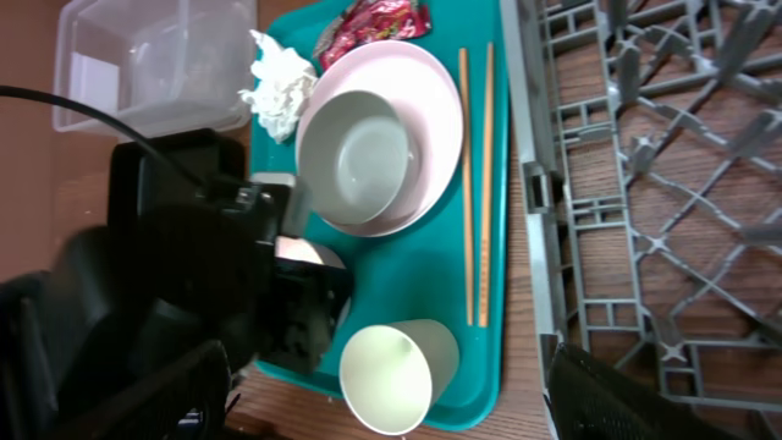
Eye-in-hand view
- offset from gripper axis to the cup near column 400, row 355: Right 0.008 m, then down 0.147 m.
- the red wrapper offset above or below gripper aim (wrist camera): Up 0.086 m.
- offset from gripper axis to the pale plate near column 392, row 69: Right 0.003 m, then up 0.044 m.
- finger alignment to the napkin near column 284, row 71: Left 0.117 m, then up 0.037 m.
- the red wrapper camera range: 0.370 m.
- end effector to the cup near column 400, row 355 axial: 0.158 m.
